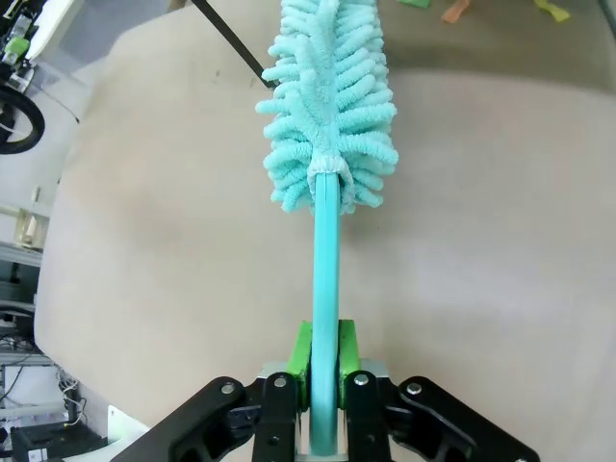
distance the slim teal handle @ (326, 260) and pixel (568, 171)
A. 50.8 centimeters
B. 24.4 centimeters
B. 24.4 centimeters
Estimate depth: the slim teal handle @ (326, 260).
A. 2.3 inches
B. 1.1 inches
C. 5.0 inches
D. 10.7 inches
C. 5.0 inches
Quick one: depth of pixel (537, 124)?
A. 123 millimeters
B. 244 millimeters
B. 244 millimeters
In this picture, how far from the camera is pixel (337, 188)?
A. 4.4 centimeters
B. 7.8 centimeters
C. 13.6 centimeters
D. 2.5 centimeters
C. 13.6 centimeters
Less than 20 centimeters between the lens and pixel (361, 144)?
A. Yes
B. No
A. Yes
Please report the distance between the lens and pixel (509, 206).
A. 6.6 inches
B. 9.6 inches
B. 9.6 inches
